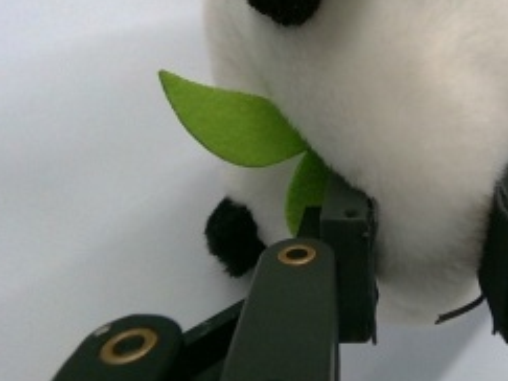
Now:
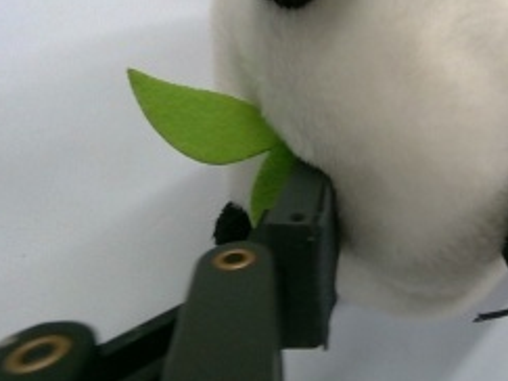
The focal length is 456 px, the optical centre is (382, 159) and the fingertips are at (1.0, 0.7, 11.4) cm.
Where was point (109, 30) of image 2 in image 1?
[101, 29]
